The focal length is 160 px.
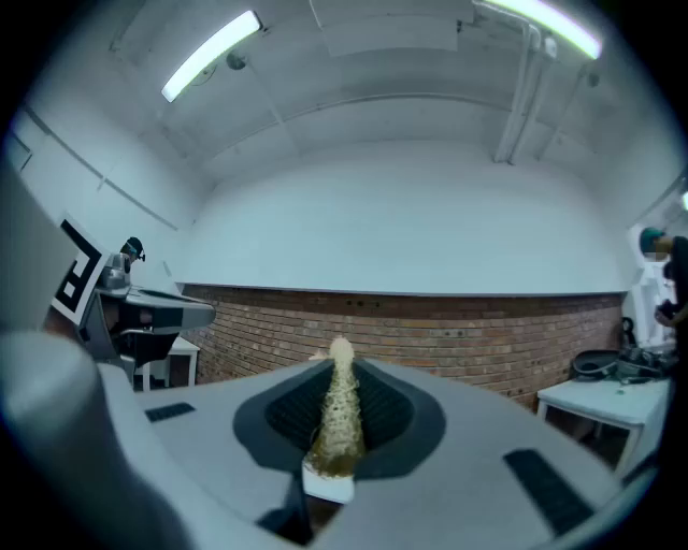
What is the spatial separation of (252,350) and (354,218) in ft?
4.24

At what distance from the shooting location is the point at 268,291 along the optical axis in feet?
4.17

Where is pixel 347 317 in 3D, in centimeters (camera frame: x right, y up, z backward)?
(1.8, -26.6, -105.8)

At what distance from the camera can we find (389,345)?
0.94m

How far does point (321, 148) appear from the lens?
1582mm

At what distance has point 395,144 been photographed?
135.6 cm

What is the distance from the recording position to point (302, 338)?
42.27 inches

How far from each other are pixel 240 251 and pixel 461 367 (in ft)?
6.26

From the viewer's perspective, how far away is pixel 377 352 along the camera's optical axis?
940 mm

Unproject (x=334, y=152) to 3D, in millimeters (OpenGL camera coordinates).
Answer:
(-111, 1362, -1502)

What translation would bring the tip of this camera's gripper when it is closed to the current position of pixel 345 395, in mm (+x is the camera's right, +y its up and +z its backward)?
(7, -26, 13)

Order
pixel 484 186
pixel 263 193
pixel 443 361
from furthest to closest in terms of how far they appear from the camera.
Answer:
pixel 263 193
pixel 484 186
pixel 443 361

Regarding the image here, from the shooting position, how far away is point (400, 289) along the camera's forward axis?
904 mm

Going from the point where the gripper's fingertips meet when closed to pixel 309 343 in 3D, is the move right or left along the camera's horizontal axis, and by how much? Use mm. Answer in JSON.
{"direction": "left", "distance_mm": 240}

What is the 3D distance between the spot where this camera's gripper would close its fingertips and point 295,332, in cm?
111.0

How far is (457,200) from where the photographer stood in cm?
100.4

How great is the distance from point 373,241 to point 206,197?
9.291 feet

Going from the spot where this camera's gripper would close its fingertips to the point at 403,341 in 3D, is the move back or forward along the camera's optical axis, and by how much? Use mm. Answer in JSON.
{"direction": "forward", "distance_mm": 822}

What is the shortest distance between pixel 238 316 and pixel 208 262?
2.369 feet

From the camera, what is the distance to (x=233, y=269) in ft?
4.16

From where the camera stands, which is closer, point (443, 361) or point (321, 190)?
point (443, 361)

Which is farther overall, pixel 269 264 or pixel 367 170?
pixel 367 170

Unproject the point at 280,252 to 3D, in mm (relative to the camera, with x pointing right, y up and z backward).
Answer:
(-499, 188, -1188)

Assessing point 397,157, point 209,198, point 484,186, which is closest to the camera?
point 484,186

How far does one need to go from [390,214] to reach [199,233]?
230.8 centimetres

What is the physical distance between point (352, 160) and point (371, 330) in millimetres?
1531

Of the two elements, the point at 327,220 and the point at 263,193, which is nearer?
the point at 327,220
